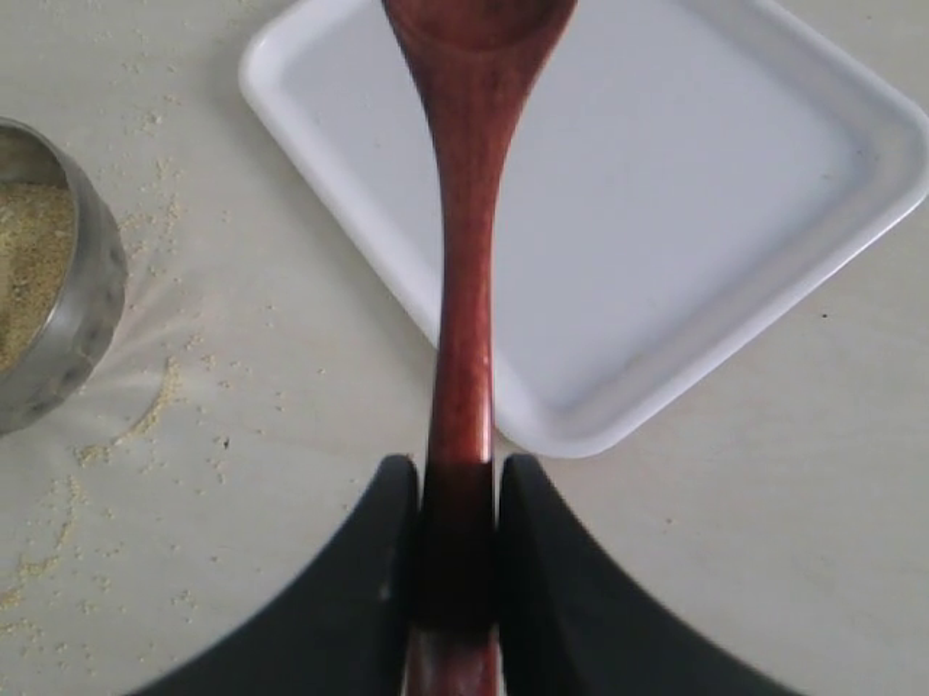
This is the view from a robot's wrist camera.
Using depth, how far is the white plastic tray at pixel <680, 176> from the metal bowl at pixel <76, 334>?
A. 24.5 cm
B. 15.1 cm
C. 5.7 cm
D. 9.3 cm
A
